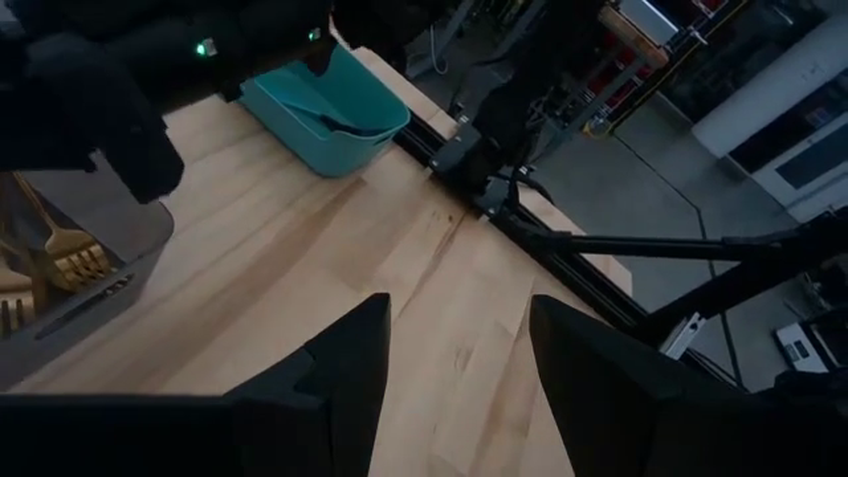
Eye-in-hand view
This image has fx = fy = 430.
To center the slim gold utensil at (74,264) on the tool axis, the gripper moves 9.6 inches to the left and 2.2 inches down.
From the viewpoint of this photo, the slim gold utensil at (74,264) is 11.1 inches away.
